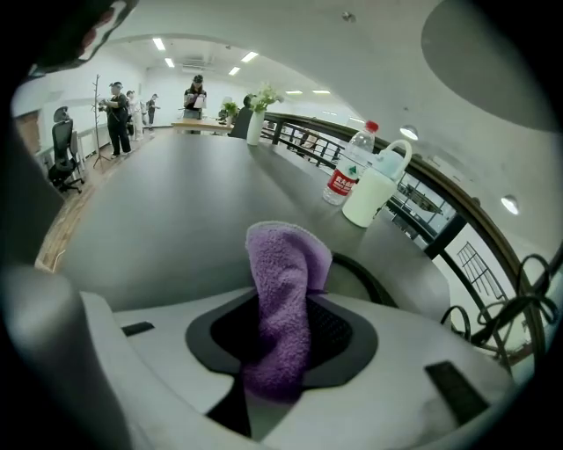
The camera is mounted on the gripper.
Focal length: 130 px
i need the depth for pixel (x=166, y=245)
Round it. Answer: 13 centimeters
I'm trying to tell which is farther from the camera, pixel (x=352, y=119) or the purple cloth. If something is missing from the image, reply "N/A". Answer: Pixel (x=352, y=119)
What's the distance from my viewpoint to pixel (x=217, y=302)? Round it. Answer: 7 centimeters
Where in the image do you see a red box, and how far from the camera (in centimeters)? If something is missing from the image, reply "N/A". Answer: N/A
